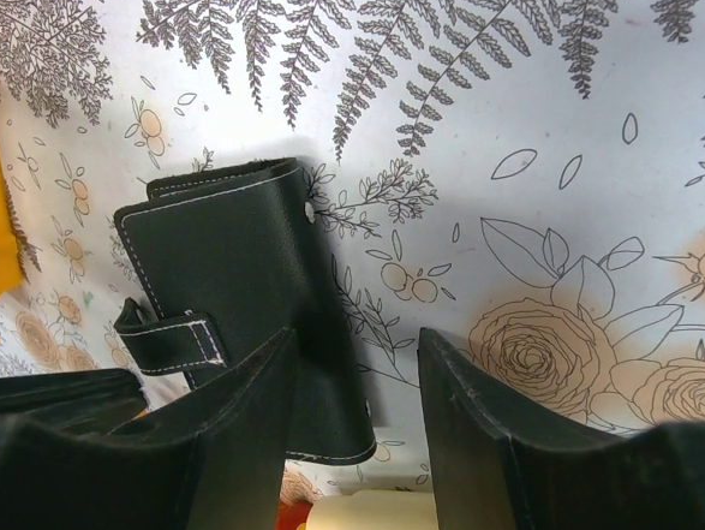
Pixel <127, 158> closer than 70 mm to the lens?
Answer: No.
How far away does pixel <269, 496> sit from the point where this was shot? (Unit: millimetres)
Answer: That's 107 mm.
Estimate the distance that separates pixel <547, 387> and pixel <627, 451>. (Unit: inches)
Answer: Roughly 4.1 in in a straight line.
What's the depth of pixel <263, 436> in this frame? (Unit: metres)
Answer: The depth is 0.099 m.
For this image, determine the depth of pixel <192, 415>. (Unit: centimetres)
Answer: Somewhere near 8.0 cm.
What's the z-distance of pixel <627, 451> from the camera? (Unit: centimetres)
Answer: The depth is 3.9 cm.
